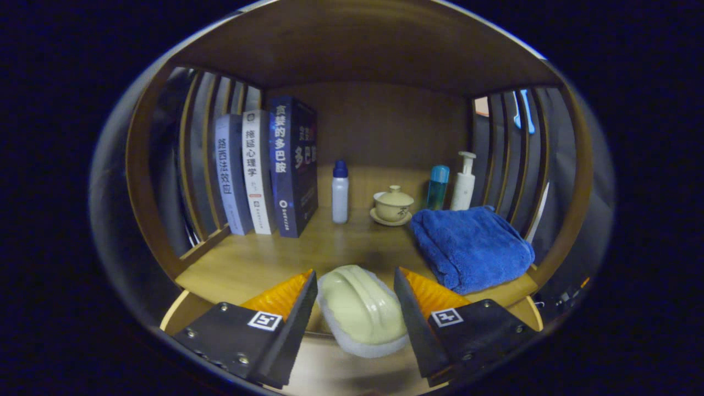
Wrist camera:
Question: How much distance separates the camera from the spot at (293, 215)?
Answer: 28.0 centimeters.

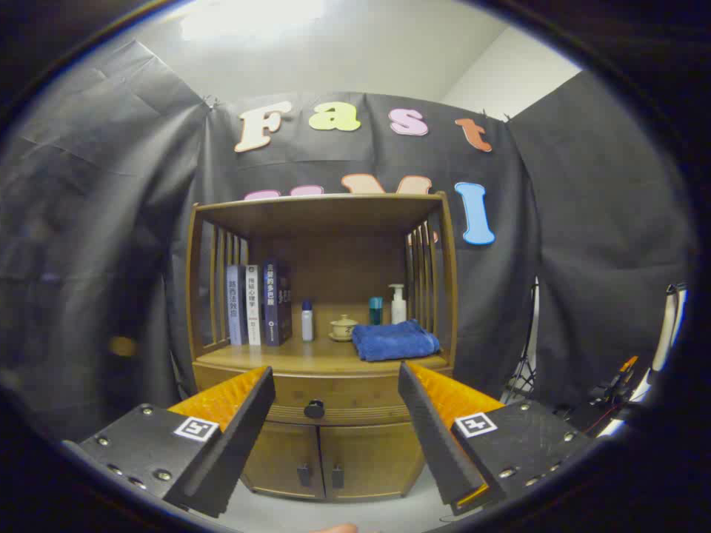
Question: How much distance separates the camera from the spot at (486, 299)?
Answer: 87.1 centimeters.

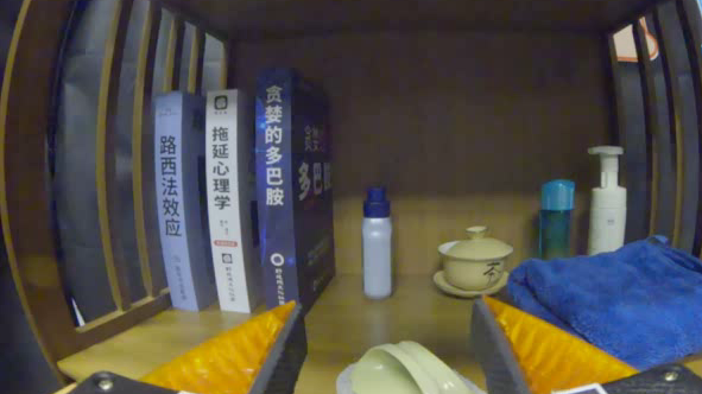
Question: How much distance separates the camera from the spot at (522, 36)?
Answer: 45.1 centimeters.

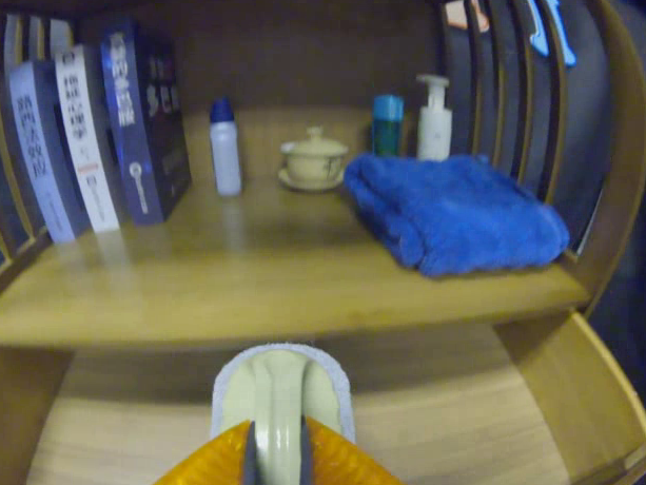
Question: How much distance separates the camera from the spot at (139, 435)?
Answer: 21.8 centimeters.

